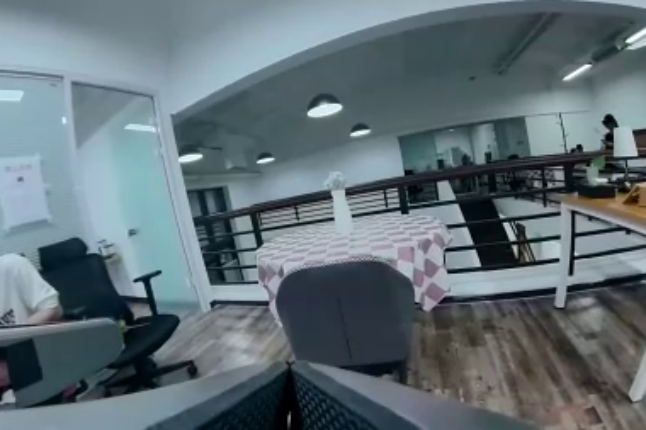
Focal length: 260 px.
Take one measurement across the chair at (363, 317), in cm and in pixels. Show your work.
Actual size ≈ 40.7 cm
Opposite edges: (278, 310), (412, 321)
Size in pixels = sqrt((412 - 278)^2 + (321 - 310)^2) = 134 px
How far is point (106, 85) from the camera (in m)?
1.74
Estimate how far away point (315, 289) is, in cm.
69.4
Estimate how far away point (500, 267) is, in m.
1.72
